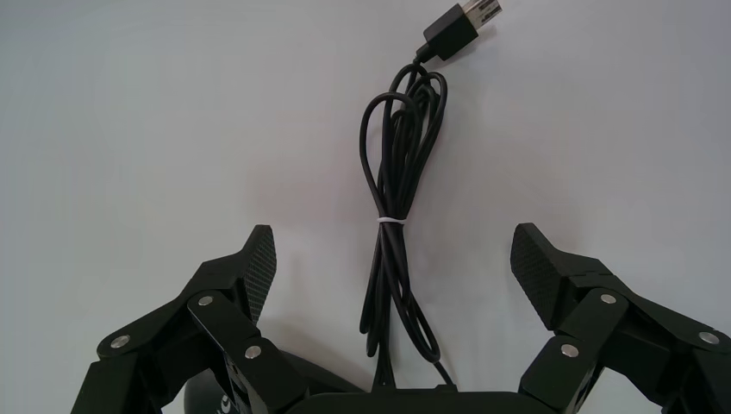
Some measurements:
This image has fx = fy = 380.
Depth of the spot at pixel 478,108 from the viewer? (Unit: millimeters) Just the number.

191

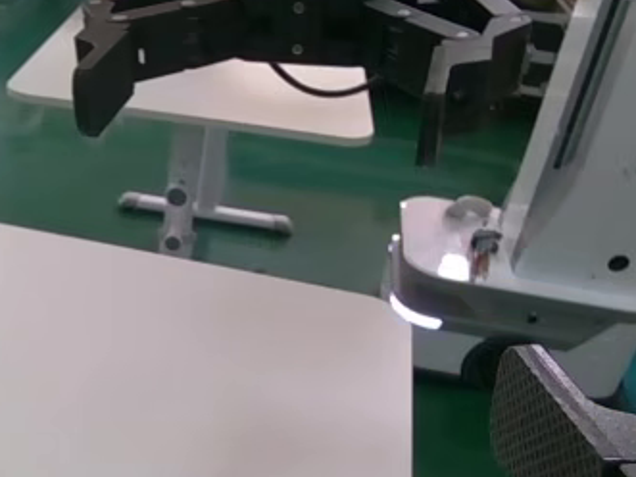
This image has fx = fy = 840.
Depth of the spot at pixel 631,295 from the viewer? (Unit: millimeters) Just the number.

1973

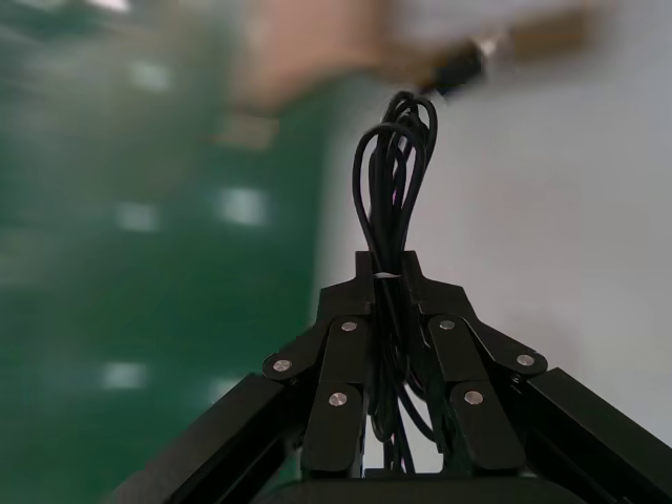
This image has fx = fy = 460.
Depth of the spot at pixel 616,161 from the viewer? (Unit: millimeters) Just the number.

366

